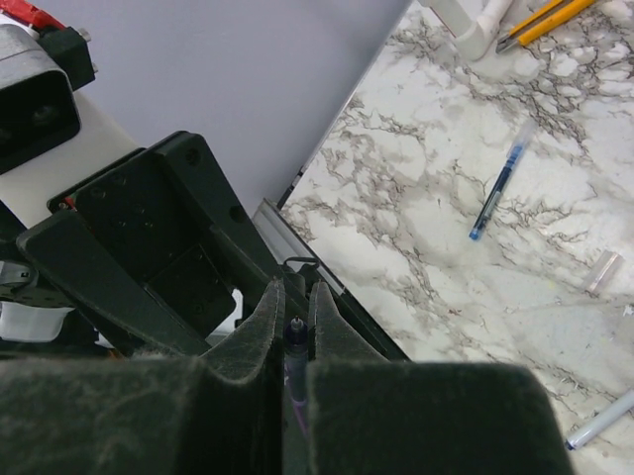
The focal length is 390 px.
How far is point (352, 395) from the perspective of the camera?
0.031 m

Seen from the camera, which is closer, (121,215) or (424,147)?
(121,215)

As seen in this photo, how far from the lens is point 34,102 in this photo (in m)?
0.136

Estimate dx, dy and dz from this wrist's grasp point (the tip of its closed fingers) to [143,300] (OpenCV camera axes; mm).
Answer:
(-64, 4, 4)

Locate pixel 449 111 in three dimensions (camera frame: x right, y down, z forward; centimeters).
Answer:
(16.8, -16.8, 50.4)

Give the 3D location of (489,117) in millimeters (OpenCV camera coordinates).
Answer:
(203, -148, 462)

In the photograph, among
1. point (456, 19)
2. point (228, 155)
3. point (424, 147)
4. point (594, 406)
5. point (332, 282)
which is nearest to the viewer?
point (594, 406)

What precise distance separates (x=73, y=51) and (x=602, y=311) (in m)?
0.410

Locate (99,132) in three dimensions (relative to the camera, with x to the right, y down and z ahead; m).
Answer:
(-0.096, -0.047, 0.167)

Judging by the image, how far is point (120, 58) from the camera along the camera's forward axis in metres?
0.500

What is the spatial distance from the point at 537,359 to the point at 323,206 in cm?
36.9

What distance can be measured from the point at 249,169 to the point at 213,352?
2.053ft

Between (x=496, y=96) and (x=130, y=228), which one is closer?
(x=130, y=228)

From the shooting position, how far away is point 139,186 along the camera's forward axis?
6.55 inches

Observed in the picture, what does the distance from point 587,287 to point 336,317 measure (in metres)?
0.341

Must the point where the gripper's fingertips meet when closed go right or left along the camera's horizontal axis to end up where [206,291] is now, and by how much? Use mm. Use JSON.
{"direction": "left", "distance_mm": 48}

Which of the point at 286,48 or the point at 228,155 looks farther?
the point at 228,155

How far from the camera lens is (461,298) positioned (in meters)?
0.426

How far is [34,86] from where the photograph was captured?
13.1cm

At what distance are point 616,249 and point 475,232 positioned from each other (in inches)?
5.06

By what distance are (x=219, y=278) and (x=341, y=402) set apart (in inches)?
6.48

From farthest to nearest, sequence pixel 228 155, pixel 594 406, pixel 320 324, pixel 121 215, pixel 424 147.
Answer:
1. pixel 228 155
2. pixel 424 147
3. pixel 594 406
4. pixel 121 215
5. pixel 320 324

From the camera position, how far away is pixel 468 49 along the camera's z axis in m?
0.476

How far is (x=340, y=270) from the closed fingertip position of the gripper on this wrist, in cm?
41.3

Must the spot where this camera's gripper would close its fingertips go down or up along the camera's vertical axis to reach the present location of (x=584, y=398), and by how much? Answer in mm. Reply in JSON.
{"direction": "down", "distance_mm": 115}

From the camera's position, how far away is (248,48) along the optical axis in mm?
574

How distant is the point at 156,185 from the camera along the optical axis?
0.563 ft
